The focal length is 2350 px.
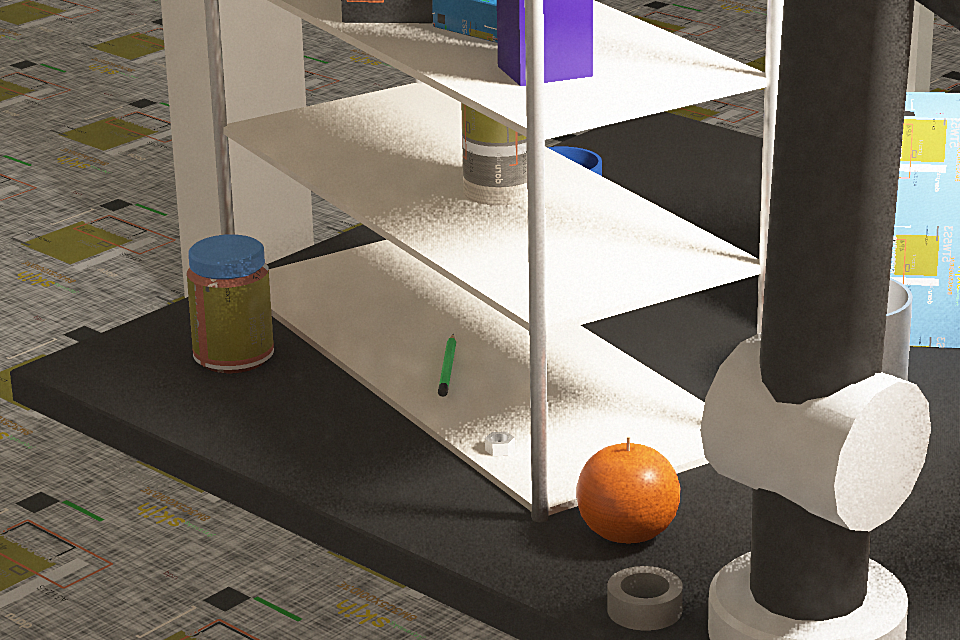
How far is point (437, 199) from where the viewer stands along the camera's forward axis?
5.936 feet

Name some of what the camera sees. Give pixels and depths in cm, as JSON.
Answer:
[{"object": "pencil", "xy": [447, 366], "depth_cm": 184.7}]

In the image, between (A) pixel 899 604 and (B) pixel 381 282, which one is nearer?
(A) pixel 899 604

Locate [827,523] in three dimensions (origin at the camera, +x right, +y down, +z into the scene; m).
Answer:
(0.211, 0.124, 1.428)

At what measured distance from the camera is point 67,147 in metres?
4.087

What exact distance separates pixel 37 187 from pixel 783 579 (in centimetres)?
265.9

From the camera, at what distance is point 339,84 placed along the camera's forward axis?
4.363 metres

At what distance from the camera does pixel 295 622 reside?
266.1 centimetres

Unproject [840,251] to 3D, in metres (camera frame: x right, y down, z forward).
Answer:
(0.209, -0.040, 1.358)

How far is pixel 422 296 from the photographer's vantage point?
6.525ft

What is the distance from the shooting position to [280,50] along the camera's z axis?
3.282m

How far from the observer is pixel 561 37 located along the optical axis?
161.2 centimetres

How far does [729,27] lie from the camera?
15.180 feet

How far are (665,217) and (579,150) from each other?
1.103 feet

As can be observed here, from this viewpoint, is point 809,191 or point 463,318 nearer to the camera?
point 809,191

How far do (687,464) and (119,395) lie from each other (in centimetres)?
45.7

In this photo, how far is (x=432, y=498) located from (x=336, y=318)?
1.022 feet

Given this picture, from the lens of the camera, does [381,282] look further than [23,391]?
Yes
